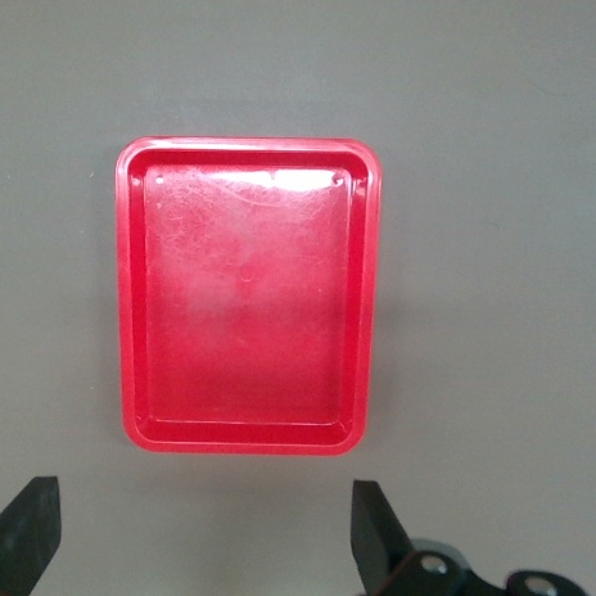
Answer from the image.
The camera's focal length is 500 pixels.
The tray near column 247, row 236 sits 38.9 cm from the gripper's fingertips.
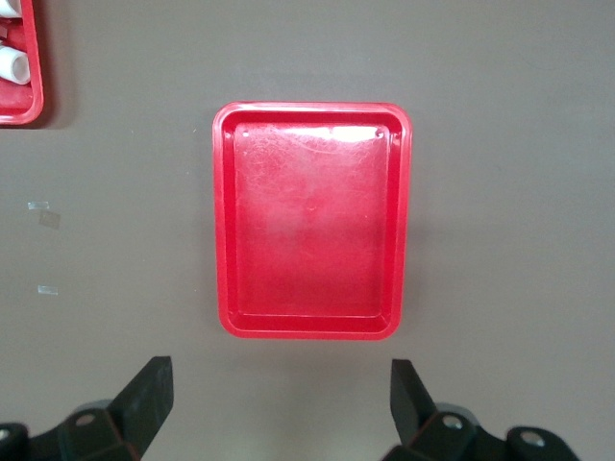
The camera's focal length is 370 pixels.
The tray near column 312, row 175 sits 38.8 cm from the gripper's fingertips.
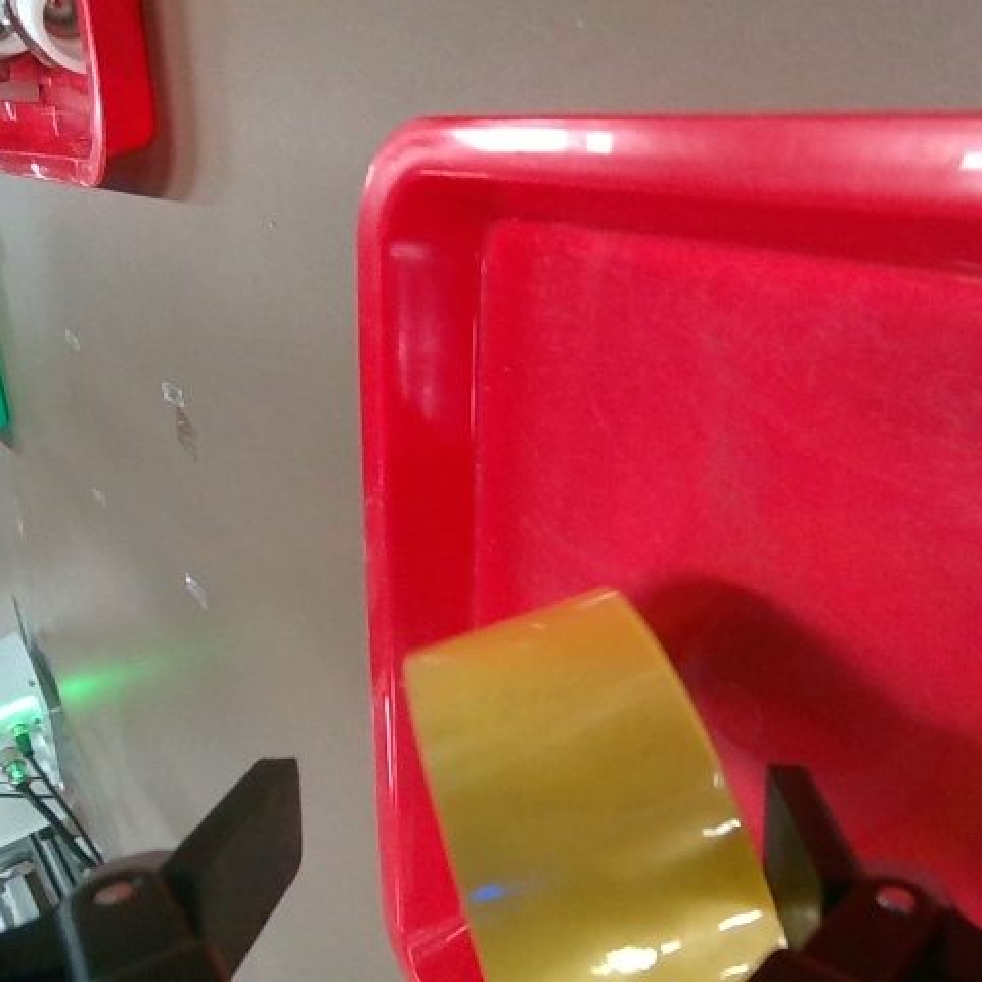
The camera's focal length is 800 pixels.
The tape near column 598, row 843 sits 2.8 cm from the gripper's fingertips.
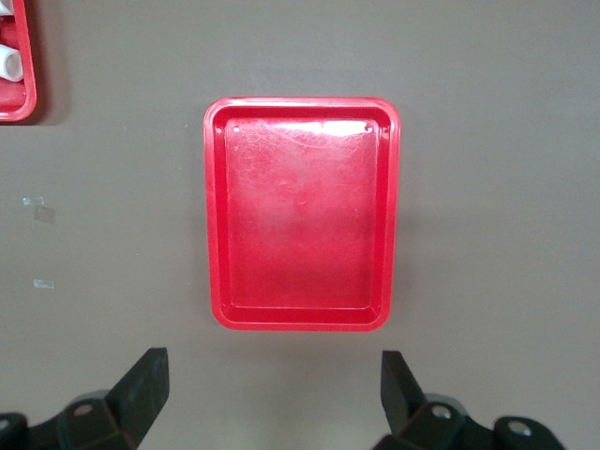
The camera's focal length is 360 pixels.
The tray near column 303, row 169 sits 38.4 cm from the gripper's fingertips.
